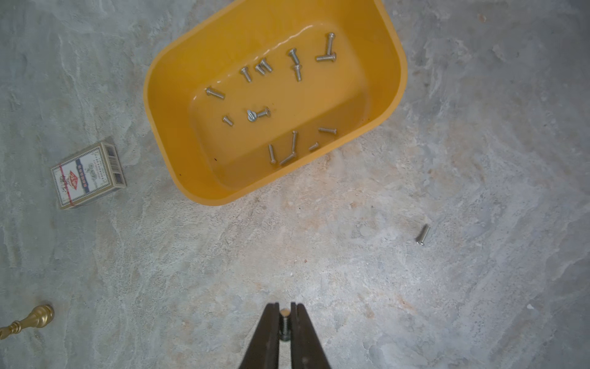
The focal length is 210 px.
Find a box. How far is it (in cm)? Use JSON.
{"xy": [166, 73], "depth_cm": 22.1}
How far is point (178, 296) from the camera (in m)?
0.274
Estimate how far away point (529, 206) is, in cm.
22.0
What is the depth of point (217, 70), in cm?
25.1
